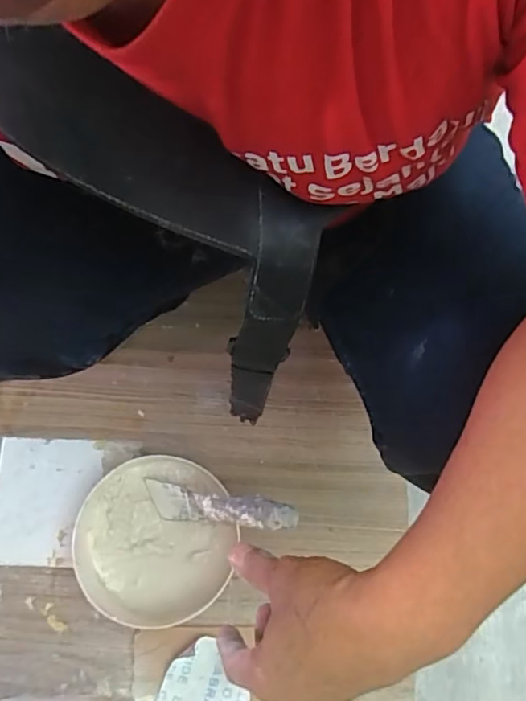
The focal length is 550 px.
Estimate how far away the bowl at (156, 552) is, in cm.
64.3
